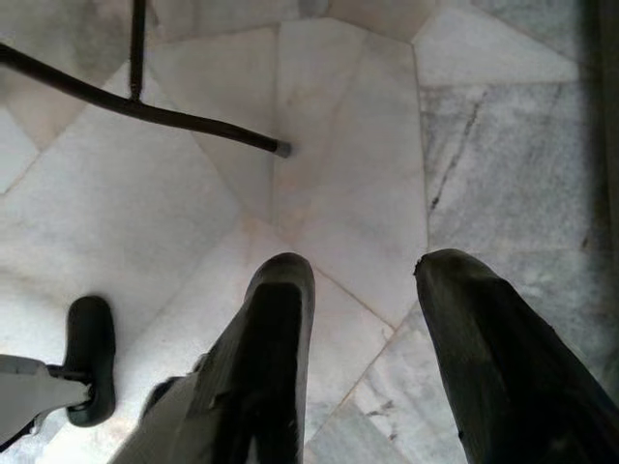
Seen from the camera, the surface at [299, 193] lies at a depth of 64.6 cm.
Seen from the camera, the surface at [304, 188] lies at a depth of 64.6 cm.
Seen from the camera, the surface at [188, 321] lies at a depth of 63.8 cm.
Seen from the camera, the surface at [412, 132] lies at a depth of 65.5 cm.
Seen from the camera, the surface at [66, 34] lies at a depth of 63.1 cm.
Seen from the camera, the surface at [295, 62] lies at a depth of 65.5 cm.
